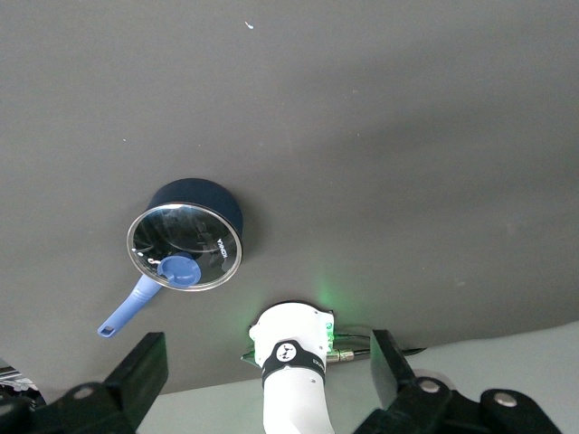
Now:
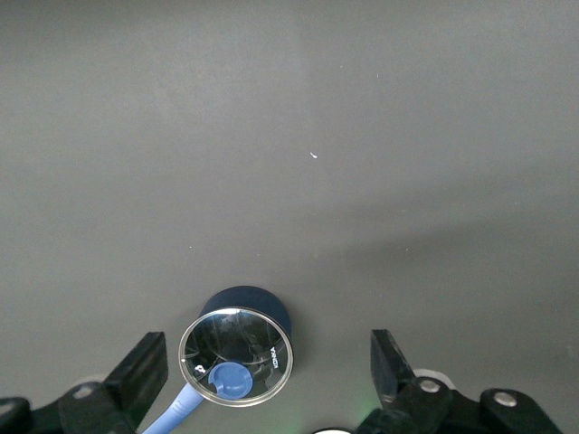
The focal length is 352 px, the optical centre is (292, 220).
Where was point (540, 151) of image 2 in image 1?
[514, 14]
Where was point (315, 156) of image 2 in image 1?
[251, 27]
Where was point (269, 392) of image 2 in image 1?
[221, 279]
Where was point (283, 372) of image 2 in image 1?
[234, 259]
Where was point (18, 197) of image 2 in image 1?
out of view
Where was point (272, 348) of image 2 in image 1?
[219, 240]
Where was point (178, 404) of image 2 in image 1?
[138, 291]
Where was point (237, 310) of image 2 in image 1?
[180, 205]
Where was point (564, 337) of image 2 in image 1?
[506, 216]
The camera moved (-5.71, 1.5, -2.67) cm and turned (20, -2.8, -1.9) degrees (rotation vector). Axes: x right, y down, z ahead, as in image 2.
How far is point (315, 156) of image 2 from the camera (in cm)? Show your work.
In image 1: (251, 27)
Lens distortion: small
Without the rotation = (251, 27) rotated by (-20, 2.8, 1.9) degrees = (276, 166)
Disparity in x = 276 - 315 = -39 px
Pixels from centre = 276 - 292 = -16 px
Depth = (focal length × move right - pixels from centre × move ahead) / disparity = (352 × (-5.71) - (-16) × (-2.67)) / (-39) = (-2009.92 - 42.72) / (-39) = -2052.64 / (-39) = 52.6 cm
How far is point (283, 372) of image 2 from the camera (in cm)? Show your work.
In image 1: (234, 259)
Lens distortion: small
Without the rotation = (234, 259) rotated by (-20, 2.8, 1.9) degrees = (243, 391)
Disparity in x = 243 - 283 = -40 px
Pixels from centre = 243 - 292 = -49 px
Depth = (focal length × move right - pixels from centre × move ahead) / disparity = (352 × (-5.71) - (-49) × (-2.67)) / (-40) = (-2009.92 - 130.83) / (-40) = -2140.75 / (-40) = 53.5 cm
